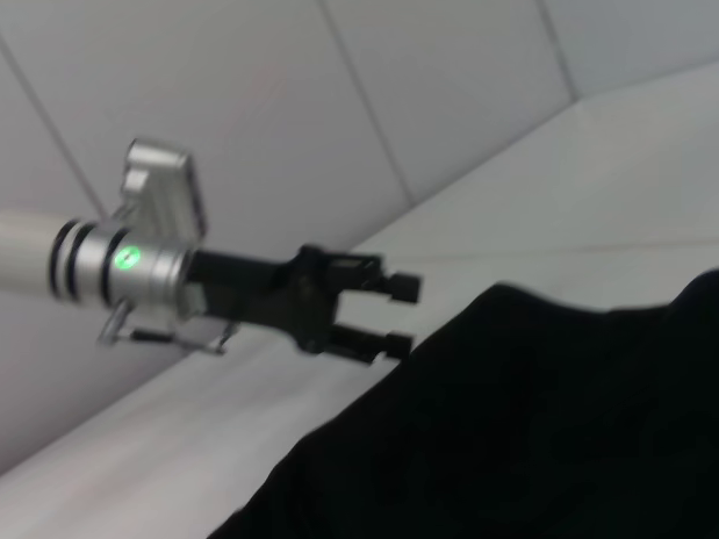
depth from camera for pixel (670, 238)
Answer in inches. 20.9 inches.
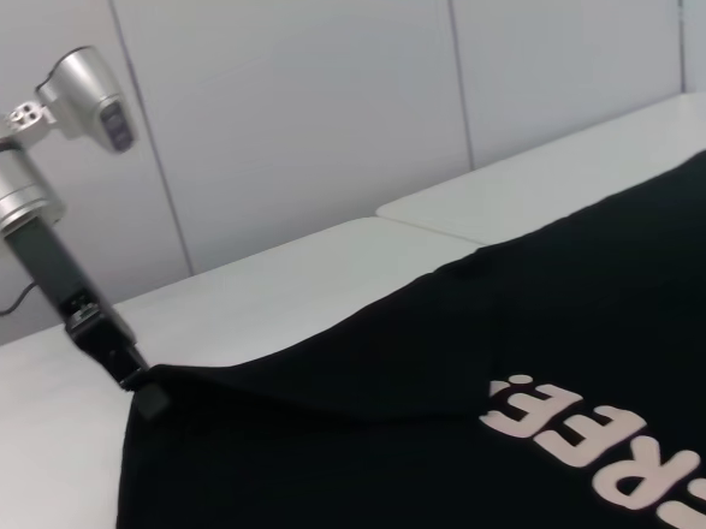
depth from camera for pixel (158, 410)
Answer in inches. 18.7 inches.
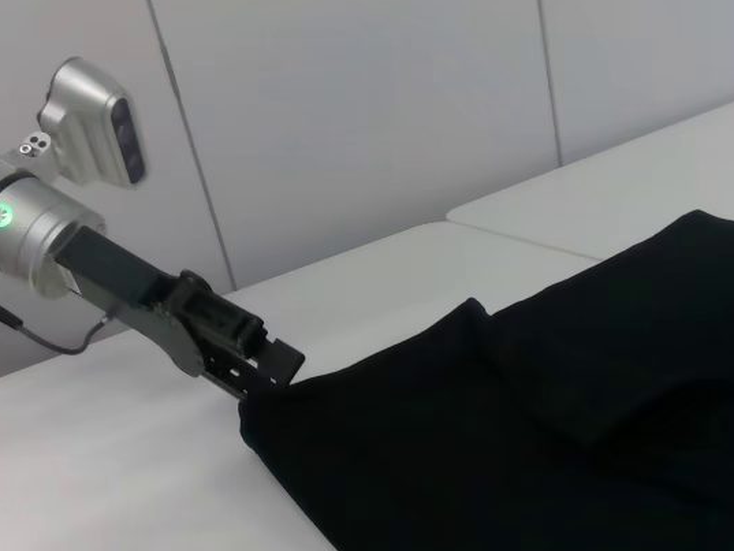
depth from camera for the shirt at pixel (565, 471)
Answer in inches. 15.7 inches.
